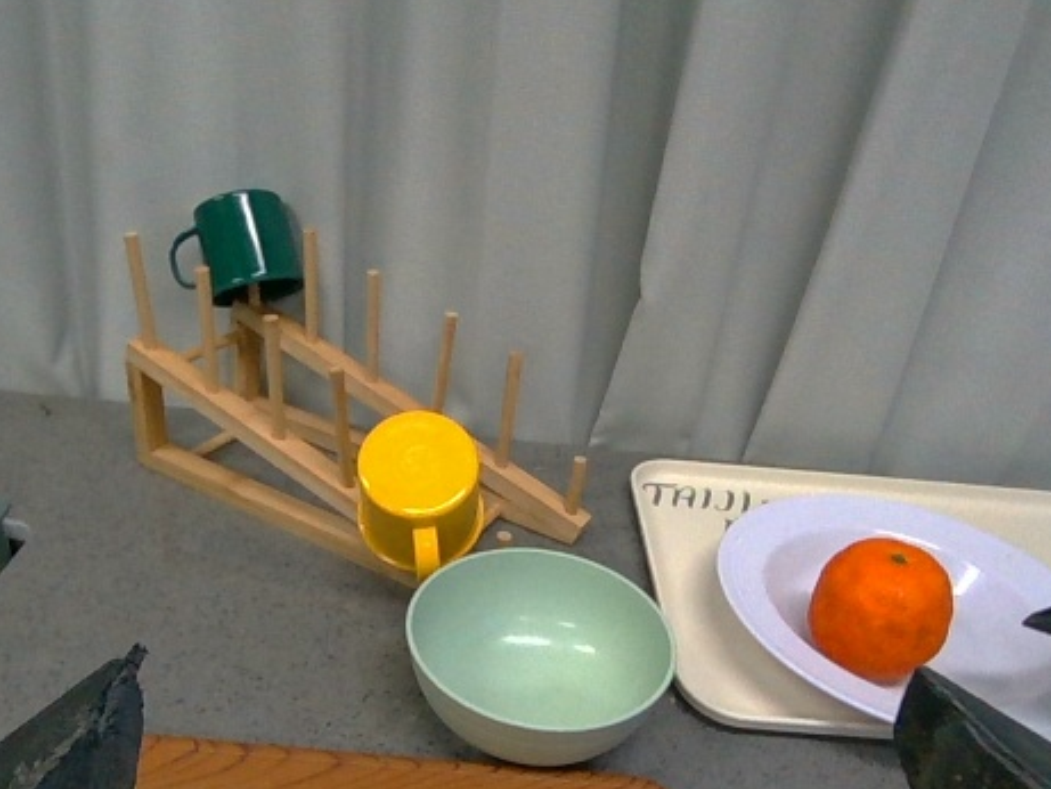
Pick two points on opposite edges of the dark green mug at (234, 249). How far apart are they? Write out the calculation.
True size ≈ 7.6 cm
Edge pixels: (229, 193), (239, 300)
Size in pixels = √((239 − 229)² + (300 − 193)²) = 107 px
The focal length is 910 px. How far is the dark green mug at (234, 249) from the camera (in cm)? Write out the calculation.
Distance = focal length × true size ÷ size in pixels = 910 × 7.6 ÷ 107 = 64.6 cm
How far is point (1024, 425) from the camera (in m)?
0.70
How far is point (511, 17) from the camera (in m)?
0.58
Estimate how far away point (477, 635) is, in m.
0.52
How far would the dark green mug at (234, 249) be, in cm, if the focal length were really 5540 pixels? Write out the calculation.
Distance = focal length × true size ÷ size in pixels = 5540 × 7.6 ÷ 107 = 393.5 cm
